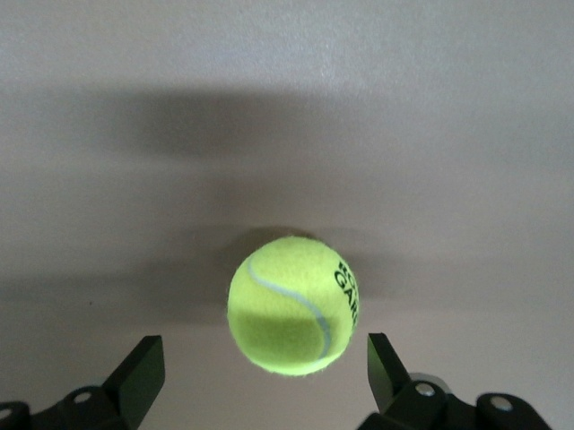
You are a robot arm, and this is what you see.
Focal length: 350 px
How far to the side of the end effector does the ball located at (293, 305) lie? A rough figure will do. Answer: right: 13 mm
